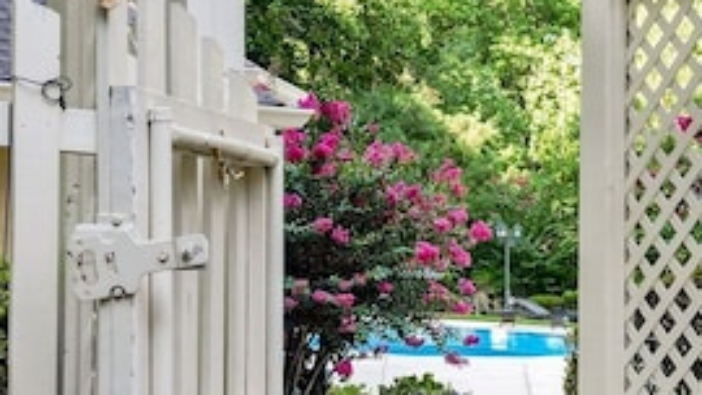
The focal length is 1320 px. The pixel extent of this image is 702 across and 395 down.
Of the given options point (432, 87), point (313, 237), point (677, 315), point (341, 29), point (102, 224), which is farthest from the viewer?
point (432, 87)

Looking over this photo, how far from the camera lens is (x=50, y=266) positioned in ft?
7.37

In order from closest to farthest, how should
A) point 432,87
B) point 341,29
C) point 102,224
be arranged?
point 102,224, point 341,29, point 432,87

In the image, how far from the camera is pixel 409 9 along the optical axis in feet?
60.0

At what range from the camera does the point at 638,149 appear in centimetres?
454

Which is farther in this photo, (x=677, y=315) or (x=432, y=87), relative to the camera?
(x=432, y=87)

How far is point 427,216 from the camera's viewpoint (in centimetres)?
963

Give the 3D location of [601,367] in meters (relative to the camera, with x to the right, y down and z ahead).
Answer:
(0.88, 0.60, 4.55)

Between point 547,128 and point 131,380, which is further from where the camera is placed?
point 547,128

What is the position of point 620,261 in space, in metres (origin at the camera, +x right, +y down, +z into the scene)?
(0.94, 0.22, 4.55)

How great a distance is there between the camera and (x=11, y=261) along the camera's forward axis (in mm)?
2213

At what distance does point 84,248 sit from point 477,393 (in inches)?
441

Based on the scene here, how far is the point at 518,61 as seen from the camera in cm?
2137

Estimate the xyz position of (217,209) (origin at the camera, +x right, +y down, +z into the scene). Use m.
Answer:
(-0.26, 0.02, 2.68)

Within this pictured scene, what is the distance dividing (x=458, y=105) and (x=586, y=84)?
16300 millimetres

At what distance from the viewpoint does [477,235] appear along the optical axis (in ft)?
31.7

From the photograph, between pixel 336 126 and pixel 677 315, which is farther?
pixel 336 126

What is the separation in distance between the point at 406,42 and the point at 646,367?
14.1m

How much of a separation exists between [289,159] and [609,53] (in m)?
4.92

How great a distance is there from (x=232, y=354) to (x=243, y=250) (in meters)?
0.22

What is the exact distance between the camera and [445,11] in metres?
20.8

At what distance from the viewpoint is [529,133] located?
21.4 metres

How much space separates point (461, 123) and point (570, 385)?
39.8 ft
